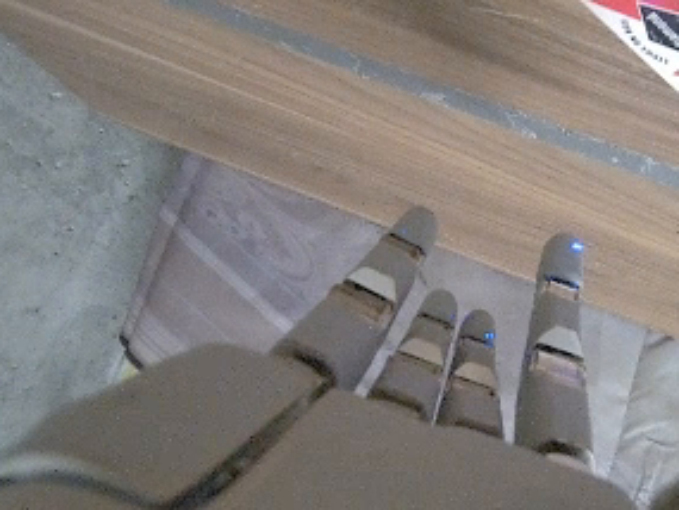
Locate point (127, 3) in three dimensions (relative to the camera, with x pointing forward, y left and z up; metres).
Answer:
(0.371, 0.111, 0.130)

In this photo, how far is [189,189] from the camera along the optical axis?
2.037 feet

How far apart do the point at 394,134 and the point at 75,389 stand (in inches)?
21.29

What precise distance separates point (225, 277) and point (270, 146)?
0.146m

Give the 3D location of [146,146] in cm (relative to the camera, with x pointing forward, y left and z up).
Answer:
(70.7, 19.9, 10.8)

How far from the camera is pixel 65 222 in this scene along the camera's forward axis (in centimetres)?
64.7

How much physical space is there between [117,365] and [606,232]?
0.480m

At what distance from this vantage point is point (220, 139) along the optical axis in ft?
1.724

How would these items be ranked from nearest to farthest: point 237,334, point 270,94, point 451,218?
point 270,94 → point 451,218 → point 237,334

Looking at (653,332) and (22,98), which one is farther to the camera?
(22,98)

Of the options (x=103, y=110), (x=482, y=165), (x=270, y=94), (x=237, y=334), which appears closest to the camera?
(x=482, y=165)

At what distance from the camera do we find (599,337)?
0.450 metres

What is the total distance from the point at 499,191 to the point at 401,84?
0.097 meters

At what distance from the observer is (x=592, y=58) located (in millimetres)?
201

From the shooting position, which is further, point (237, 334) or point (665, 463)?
point (237, 334)

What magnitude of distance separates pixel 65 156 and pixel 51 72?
0.263ft

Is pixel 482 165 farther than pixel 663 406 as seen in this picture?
No

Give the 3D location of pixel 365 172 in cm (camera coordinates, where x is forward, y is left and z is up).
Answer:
(43.5, -2.4, 5.8)

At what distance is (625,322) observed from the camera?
44.8cm

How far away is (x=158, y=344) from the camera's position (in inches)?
22.72

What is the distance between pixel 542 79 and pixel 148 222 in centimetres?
60.2

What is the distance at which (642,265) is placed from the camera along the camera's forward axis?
1.102ft

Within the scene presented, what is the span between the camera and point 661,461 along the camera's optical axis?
40.0 cm
